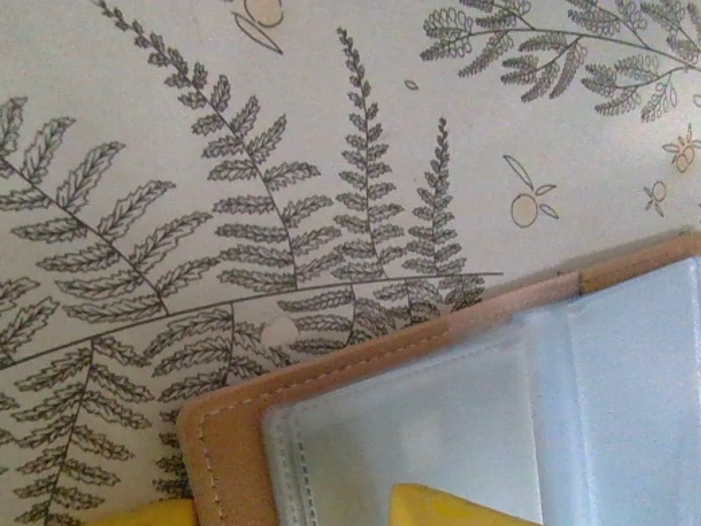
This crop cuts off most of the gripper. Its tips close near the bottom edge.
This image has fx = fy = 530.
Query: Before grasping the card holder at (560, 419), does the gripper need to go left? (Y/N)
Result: N.
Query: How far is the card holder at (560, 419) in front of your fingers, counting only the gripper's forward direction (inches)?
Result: 1.3
